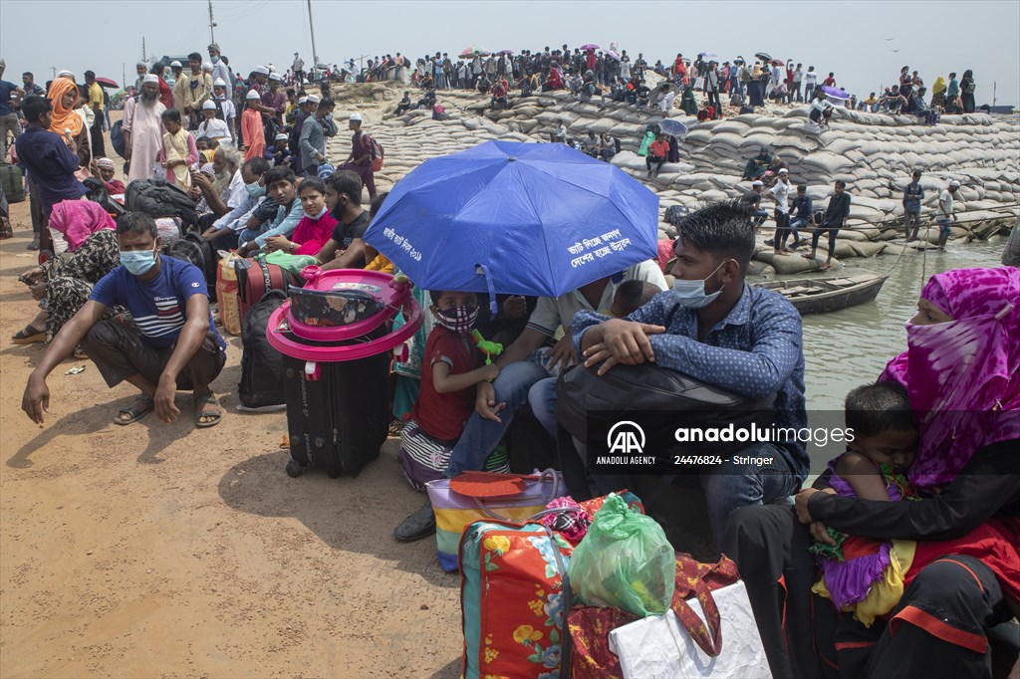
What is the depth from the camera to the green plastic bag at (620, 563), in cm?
183.4
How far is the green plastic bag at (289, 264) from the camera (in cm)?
530.9
